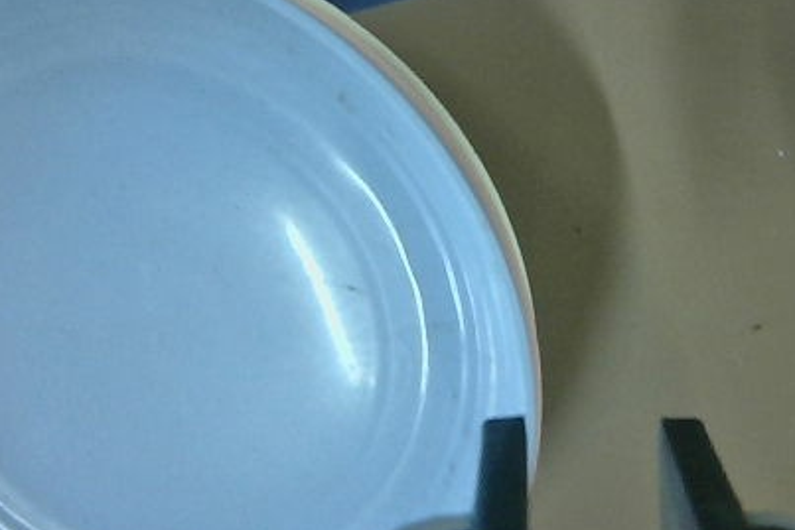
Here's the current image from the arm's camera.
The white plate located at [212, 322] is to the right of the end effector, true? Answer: No.
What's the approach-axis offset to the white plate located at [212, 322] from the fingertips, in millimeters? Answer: Still 80 mm.
